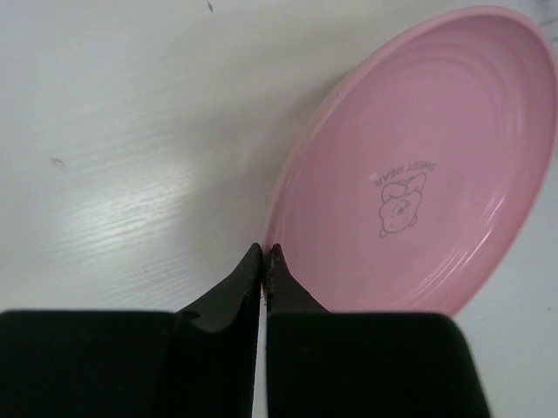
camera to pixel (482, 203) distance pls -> 17.5 centimeters
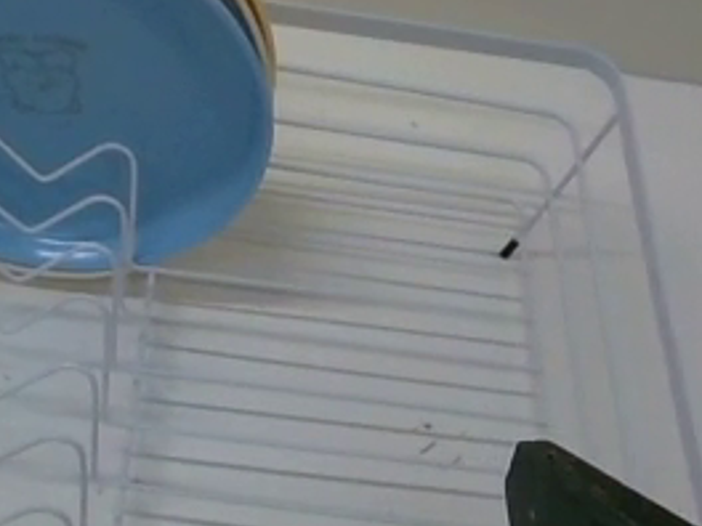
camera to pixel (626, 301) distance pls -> 58.6 centimeters
